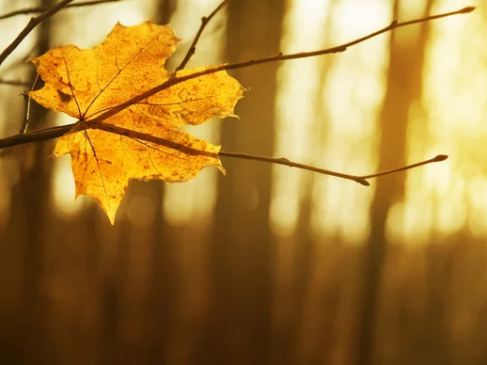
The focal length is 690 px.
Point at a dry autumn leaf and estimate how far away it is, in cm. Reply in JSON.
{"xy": [127, 118], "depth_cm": 39.5}
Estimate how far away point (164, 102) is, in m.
0.390
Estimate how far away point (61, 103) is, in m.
0.396
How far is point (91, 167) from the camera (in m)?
0.410
